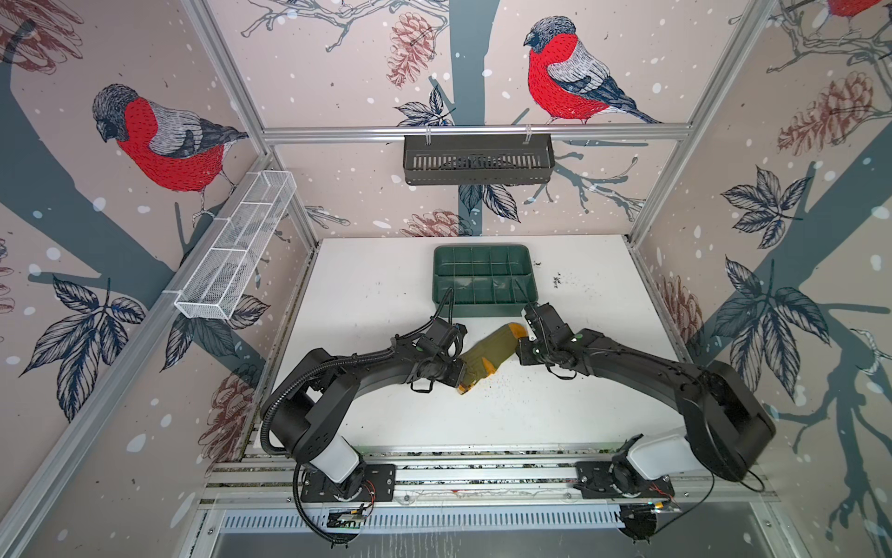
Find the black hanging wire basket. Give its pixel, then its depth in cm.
(429, 159), 95.2 cm
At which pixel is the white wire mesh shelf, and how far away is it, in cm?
(231, 244), 78.7 cm
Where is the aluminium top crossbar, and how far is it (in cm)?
(272, 134), 93.8 cm
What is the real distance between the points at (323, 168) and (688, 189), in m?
1.094
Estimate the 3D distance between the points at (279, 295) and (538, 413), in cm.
88.5
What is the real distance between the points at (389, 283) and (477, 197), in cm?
41.3
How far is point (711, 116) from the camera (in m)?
0.891
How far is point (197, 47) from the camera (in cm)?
73.9
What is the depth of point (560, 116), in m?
0.941
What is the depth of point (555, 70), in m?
0.854
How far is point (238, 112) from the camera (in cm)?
86.9
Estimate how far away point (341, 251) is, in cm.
123.2
